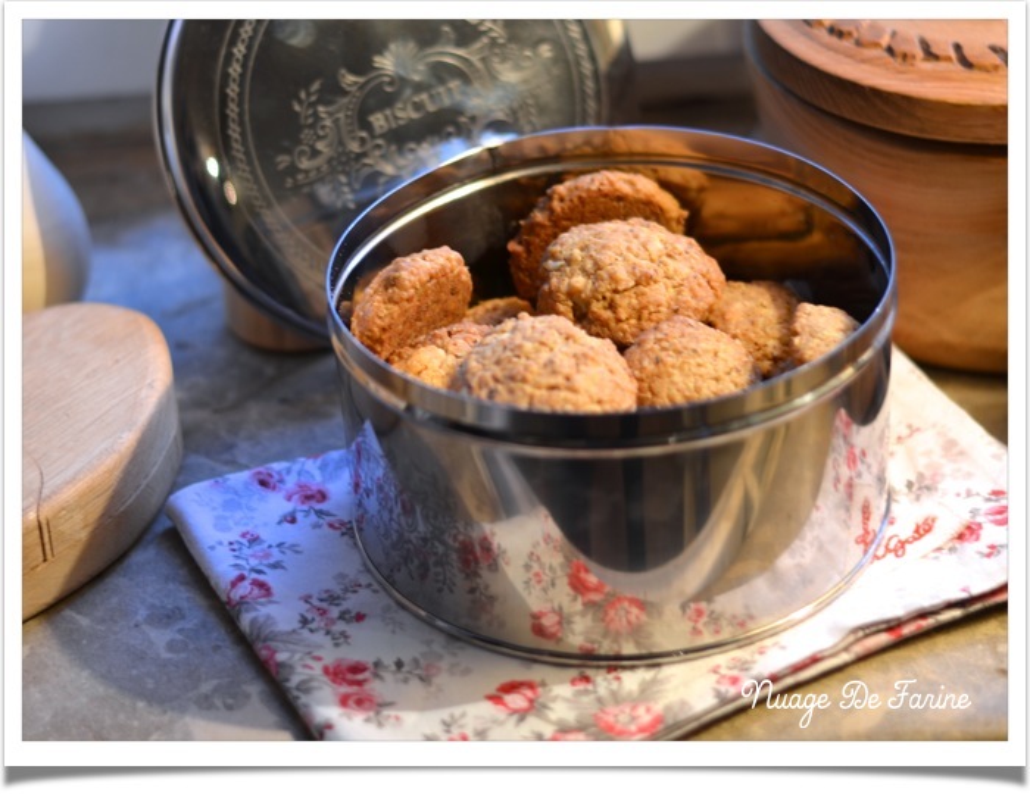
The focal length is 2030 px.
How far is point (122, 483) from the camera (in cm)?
73.2
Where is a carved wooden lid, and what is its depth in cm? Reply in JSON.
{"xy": [896, 72], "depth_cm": 76.2}
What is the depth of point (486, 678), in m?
0.661
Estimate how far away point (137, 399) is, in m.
0.757
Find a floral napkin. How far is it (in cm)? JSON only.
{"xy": [531, 699], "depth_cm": 65.4}
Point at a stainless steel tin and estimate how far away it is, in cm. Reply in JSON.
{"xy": [636, 475], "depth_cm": 62.2}
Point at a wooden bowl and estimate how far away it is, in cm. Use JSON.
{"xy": [908, 159], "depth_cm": 76.1}
